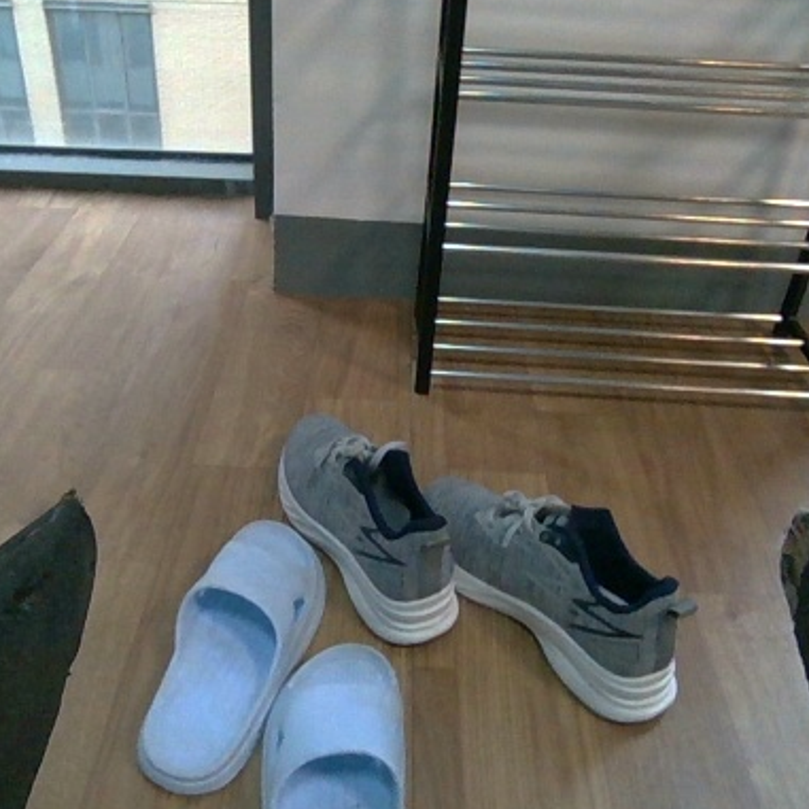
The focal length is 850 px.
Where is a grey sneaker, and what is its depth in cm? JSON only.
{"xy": [353, 500], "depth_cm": 73.3}
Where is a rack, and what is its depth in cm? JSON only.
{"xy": [476, 340], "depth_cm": 111.3}
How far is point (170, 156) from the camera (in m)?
1.677
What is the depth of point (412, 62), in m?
1.028
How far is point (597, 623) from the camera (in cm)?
64.1
